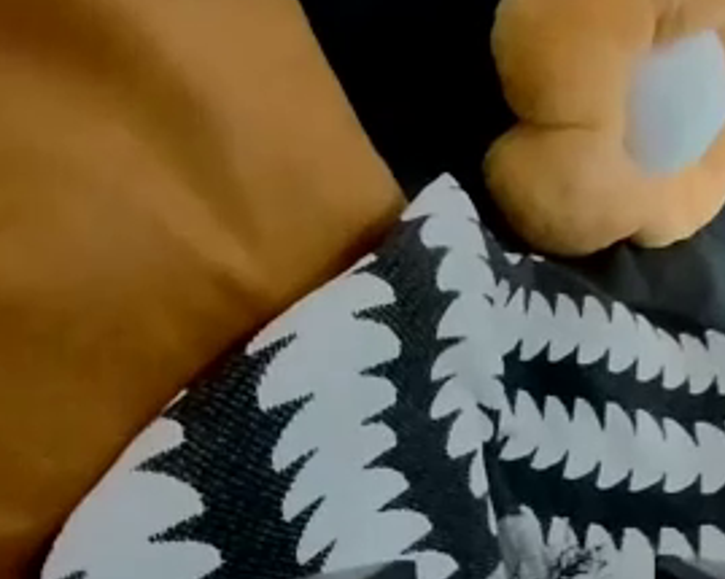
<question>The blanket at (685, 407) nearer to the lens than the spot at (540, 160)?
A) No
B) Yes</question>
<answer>B</answer>
